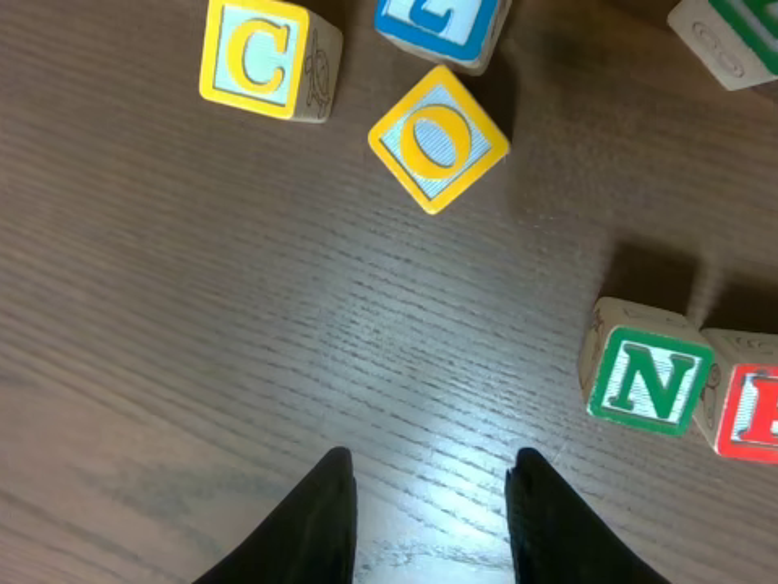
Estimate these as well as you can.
**If the photo were mistakenly rotated 180 degrees and then flipped left-to-right, which side of centre would the cube at [647, 357] be on, left or right?**
right

**Would turning the camera to the left make the cube at [647, 357] drift toward the edge of the frame?**
yes

